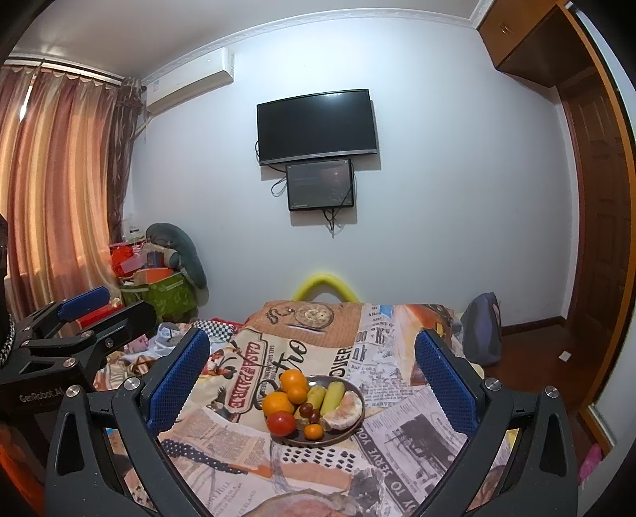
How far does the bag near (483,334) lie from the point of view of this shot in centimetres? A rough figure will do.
approximately 115 centimeters
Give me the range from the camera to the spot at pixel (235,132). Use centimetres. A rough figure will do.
approximately 149 centimeters
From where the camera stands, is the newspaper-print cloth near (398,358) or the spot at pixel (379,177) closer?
the newspaper-print cloth near (398,358)
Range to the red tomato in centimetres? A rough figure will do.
approximately 34 centimeters
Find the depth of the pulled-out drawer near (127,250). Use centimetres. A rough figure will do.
I don't see any pulled-out drawer in this image.
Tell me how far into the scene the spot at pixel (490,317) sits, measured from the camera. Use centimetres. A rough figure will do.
approximately 117 centimeters
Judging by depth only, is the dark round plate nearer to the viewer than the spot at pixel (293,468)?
nope
